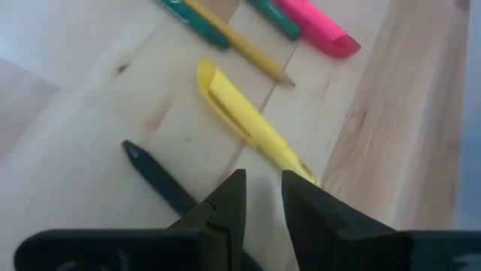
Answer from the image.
Prompt: State the gripper-frame displacement from the fingertips to the yellow highlighter. In cm, please. Format: JSON Count left and up and forward as positive.
Response: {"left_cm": 0.7, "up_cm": 1.8, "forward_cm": 2.2}

Prompt: The black pen sits on which side of the fingers, left or right? Format: JSON
Response: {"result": "left"}

